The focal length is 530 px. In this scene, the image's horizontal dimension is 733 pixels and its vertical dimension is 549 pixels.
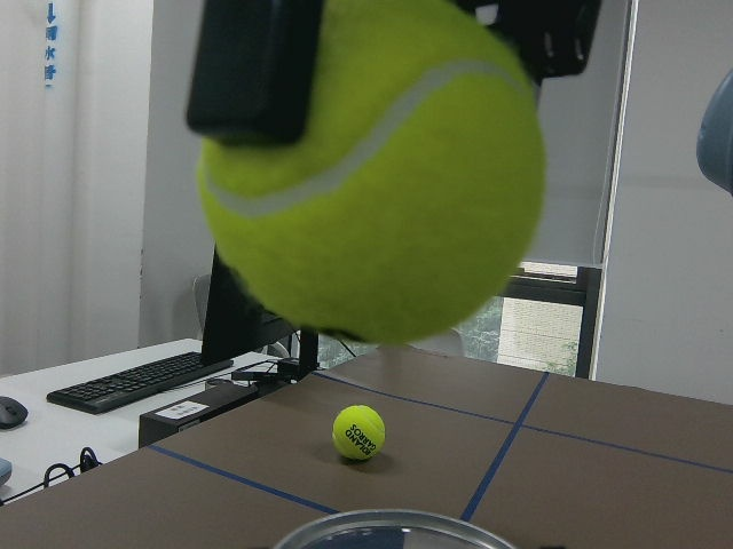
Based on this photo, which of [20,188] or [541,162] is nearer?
[541,162]

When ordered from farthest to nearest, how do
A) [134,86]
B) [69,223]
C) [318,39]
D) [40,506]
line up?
[69,223], [134,86], [40,506], [318,39]

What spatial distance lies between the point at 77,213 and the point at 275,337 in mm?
1555

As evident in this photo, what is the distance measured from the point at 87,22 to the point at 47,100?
36.5 cm

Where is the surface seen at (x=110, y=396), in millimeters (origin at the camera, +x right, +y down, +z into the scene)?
(-517, 242, 1073)

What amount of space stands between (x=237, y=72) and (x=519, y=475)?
705 mm

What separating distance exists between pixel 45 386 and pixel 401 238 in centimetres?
129.8

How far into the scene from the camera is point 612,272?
2271 mm

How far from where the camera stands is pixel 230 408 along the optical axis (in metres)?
0.96

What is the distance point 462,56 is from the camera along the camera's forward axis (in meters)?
0.09

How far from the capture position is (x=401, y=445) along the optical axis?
74.8 cm

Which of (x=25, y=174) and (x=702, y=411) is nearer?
(x=702, y=411)

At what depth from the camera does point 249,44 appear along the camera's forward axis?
7.7 cm

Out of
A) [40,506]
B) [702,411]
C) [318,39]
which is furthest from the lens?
[702,411]

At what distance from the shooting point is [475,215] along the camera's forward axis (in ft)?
0.29

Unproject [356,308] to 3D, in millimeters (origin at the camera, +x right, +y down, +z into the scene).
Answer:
(-2, 5, 91)

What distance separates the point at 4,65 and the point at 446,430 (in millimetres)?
2428

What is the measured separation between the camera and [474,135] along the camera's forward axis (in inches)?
3.39

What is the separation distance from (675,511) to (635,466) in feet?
0.41

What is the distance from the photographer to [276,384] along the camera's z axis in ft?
3.86

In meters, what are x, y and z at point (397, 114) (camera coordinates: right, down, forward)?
(0.005, -0.025, 0.082)

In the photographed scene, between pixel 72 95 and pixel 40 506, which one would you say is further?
pixel 72 95

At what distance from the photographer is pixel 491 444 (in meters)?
0.78
